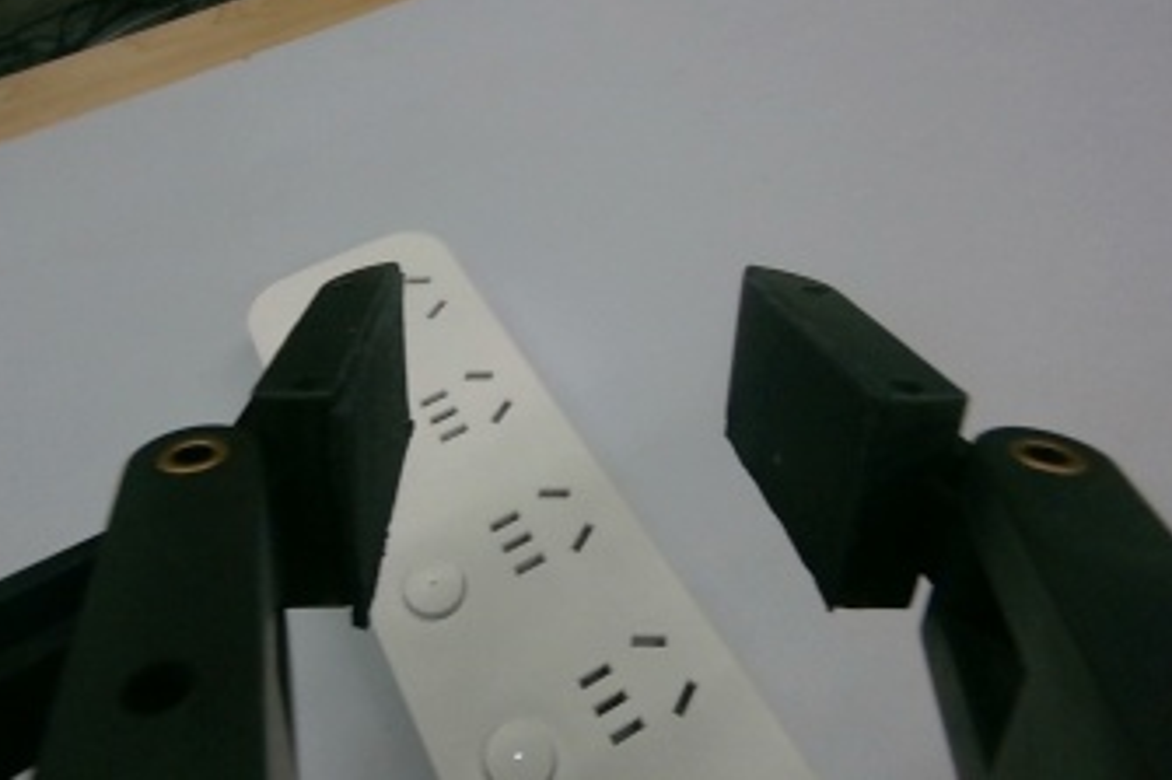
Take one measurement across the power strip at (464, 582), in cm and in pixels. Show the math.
Real size ≈ 6.5 cm
Edges: (379, 640), (609, 486)
Size in pixels = sqrt((609 - 379)^2 + (640 - 486)^2) = 277 px
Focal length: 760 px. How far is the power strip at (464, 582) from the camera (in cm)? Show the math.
Distance = focal length * real size / size in pixels = 760 * 6.5 / 277 = 17.8 cm
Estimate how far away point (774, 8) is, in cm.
37.9
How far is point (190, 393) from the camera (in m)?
0.256
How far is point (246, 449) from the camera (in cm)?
7.6
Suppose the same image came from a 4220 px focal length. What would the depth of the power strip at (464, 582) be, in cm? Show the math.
Distance = focal length * real size / size in pixels = 4220 * 6.5 / 277 = 99.0 cm
